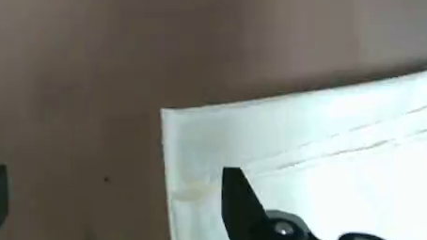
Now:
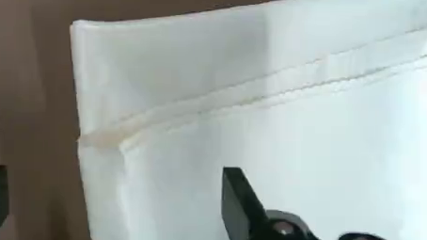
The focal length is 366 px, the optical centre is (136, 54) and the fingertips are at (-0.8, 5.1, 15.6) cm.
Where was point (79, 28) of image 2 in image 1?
[163, 112]
